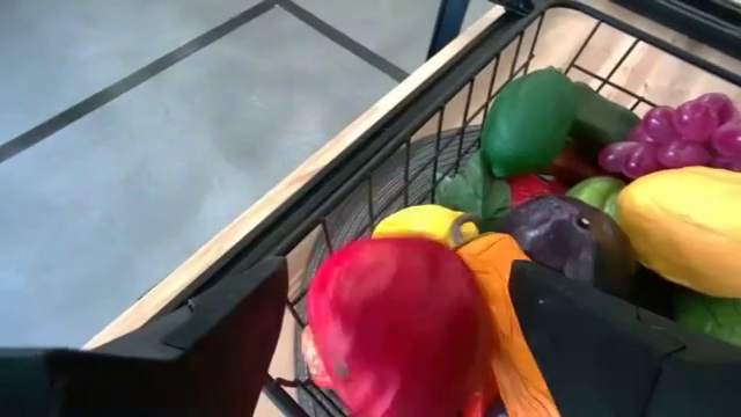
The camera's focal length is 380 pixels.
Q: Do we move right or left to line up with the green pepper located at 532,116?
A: right
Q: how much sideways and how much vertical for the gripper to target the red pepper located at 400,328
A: left by 0.002 m / down by 0.015 m
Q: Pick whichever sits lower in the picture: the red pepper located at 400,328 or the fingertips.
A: the red pepper located at 400,328
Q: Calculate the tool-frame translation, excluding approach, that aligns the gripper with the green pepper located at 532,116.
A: right by 0.083 m / up by 0.033 m
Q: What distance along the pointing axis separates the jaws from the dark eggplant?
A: 0.061 m
